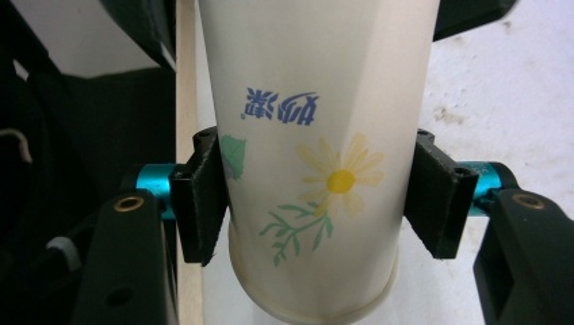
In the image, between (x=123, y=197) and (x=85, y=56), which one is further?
(x=85, y=56)

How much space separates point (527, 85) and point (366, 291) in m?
0.229

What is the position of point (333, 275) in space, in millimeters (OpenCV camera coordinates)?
(14, 33, 86)

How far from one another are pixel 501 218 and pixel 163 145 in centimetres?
30.0

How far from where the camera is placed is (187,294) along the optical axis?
0.524 ft

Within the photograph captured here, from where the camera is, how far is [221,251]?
0.555 feet

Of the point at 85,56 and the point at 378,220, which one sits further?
the point at 85,56

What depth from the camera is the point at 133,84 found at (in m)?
0.333

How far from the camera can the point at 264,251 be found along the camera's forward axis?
0.086m

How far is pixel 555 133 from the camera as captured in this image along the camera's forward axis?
0.210m

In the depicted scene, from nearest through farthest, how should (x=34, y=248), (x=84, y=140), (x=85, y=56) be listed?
(x=34, y=248), (x=84, y=140), (x=85, y=56)

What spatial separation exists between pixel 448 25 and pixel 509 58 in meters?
0.204

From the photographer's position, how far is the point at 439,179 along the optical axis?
76 mm

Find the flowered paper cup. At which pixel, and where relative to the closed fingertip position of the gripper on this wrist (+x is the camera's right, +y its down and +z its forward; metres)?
(312, 156), offset (-0.003, -0.008, -0.042)

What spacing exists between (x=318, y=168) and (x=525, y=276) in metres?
0.044

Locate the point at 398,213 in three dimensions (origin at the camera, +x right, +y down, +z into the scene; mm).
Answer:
(34, 15, 88)

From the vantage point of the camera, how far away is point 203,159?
0.273ft

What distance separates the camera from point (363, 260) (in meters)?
0.086
